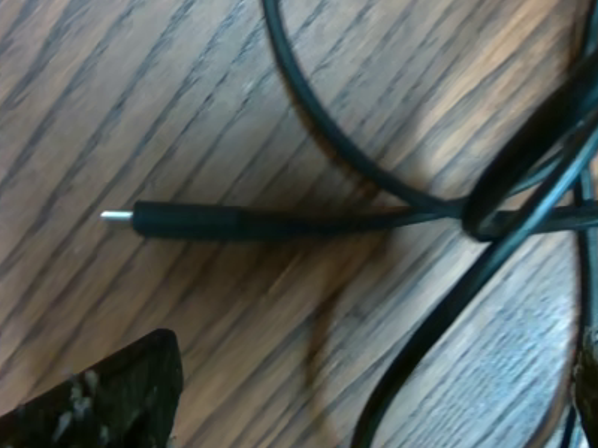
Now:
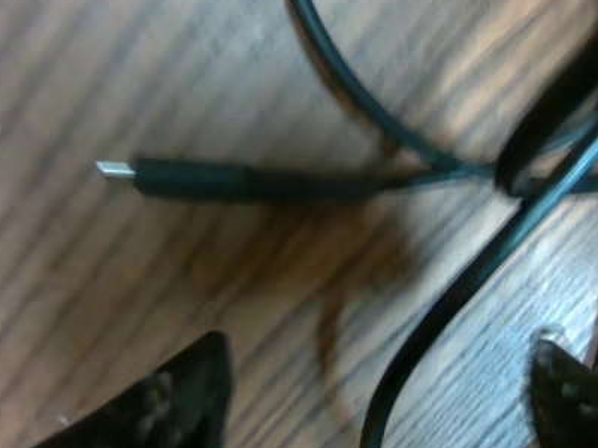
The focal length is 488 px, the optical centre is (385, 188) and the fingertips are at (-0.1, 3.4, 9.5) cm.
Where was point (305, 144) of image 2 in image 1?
[292, 187]
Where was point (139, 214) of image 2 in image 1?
[138, 253]
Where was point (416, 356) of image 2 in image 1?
[402, 376]
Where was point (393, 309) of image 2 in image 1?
[377, 338]
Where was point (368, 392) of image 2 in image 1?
[355, 416]
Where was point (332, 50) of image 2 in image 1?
[316, 101]
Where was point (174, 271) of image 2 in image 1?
[170, 306]
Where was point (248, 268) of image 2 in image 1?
[241, 302]
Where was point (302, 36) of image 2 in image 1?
[289, 90]
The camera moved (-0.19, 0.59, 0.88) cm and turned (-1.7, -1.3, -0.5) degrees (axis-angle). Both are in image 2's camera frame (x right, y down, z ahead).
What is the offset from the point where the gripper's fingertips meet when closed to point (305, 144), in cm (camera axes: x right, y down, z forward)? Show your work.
Match in image 1: (292, 187)
Lens distortion: small
Corrected for the turn = (292, 187) rotated by (1.7, 1.3, 0.5) degrees = (303, 172)
Shift in y = 172 − 144 = 28 px
Pixels from centre = 172 − 188 = -16 px
Depth = (focal length × move down − pixels from centre × move ahead) ÷ shift = (488 × 0.59 − (-16) × 0.88) ÷ 28 = (287.92 − (-14.08)) ÷ 28 = 302 ÷ 28 = 10.8 cm
Right of the camera = (x − centre x) × depth ÷ focal length = (305 − 385) × 10.8 ÷ 488 = -1.8 cm
Down from the camera = (y − centre y) × depth ÷ focal length = (144 − 188) × 10.8 ÷ 488 = -1.0 cm
From the fingertips = (right, down, depth) − fingertips = (-1.8, -1.0, 10.8) − (-0.1, 3.4, 9.5) = (-1.7, -4.4, 1.3) cm
Between the fingers? no
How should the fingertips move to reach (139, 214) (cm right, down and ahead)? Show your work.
Match in image 1: (138, 253)
Lens distortion: small
Corrected for the turn = (138, 253) rotated by (1.7, 1.3, 0.5) degrees = (152, 236)
Shift in y = 236 − 214 = 22 px
Pixels from centre = 236 − 188 = 48 px
Depth = (focal length × move down − pixels from centre × move ahead) ÷ shift = (488 × 0.59 − 48 × 0.88) ÷ 22 = (287.92 − 42.24) ÷ 22 = 245.68 ÷ 22 = 11.2 cm
Right of the camera = (x − centre x) × depth ÷ focal length = (139 − 385) × 11.2 ÷ 488 = -5.6 cm
Down from the camera = (y − centre y) × depth ÷ focal length = (214 − 188) × 11.2 ÷ 488 = 0.6 cm
From the fingertips = (right, down, depth) − fingertips = (-5.6, 0.6, 11.2) − (-0.1, 3.4, 9.5) = (-5.5, -2.8, 1.7) cm
Between the fingers? no
